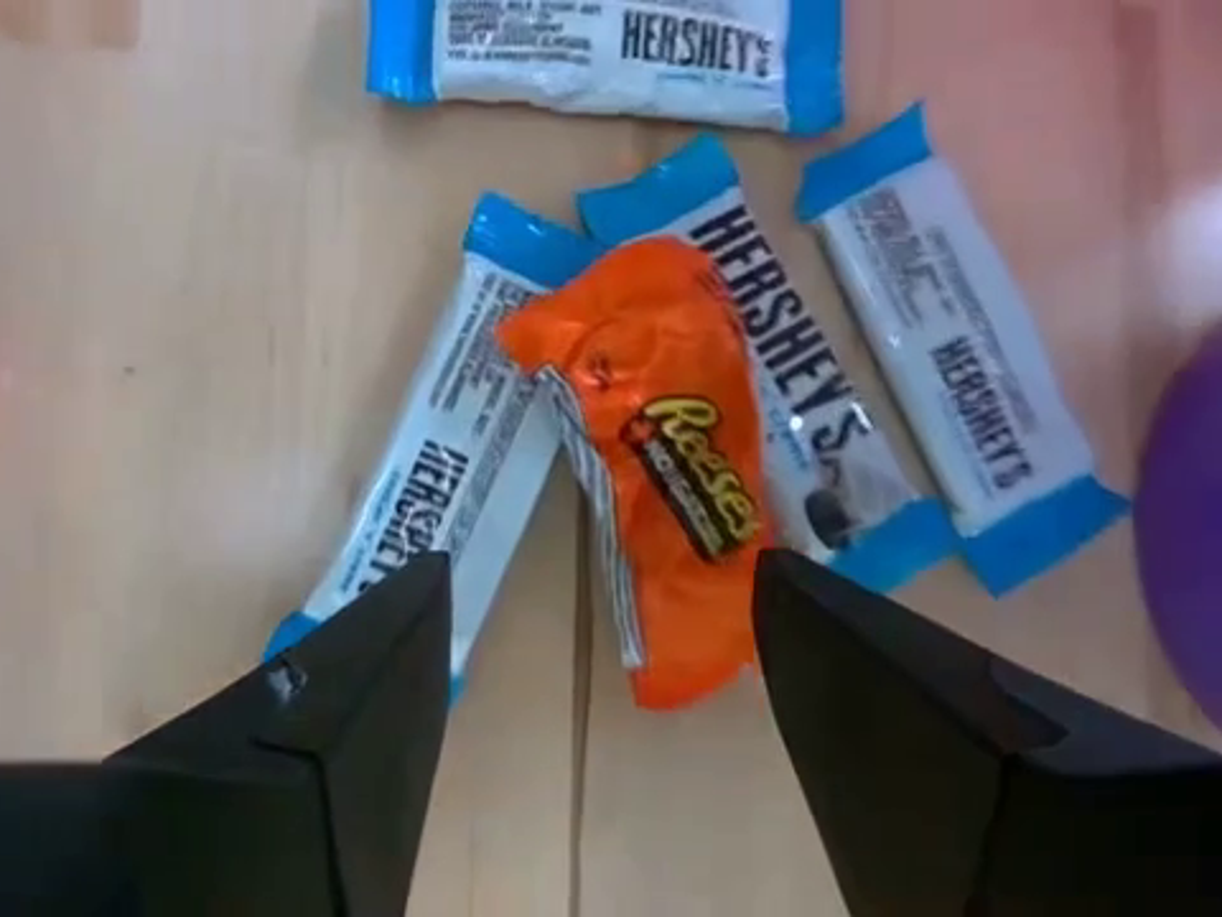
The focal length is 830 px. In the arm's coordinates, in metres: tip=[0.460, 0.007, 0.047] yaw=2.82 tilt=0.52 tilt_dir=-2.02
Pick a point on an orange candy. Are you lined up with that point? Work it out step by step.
Orange candy: at (658, 497)
Going straight down, the gripper lands at: (580, 594)
Gap right in the picture: about 0.011 m
Gap up in the picture: about 0.016 m
Picture right, in the arm's axes = (cos(yaw), sin(yaw)) = (cos(2.82), sin(2.82)) = (-0.949, 0.316)
Picture up, in the arm's axes = (-sin(yaw), cos(yaw)) = (-0.316, -0.949)
Move = gap right * picture right + gap up * picture up = 0.011 * (-0.949, 0.316) + 0.016 * (-0.316, -0.949) = (-0.015, -0.012) m
Target = tip + move = (0.460, 0.007) + (-0.015, -0.012) = (0.445, -0.005) m
Distance to move = sqrt((-0.015)^2 + (-0.012)^2) = 0.019 m
Lined up (within 0.02 m)? 0.019 < 0.02, so yes
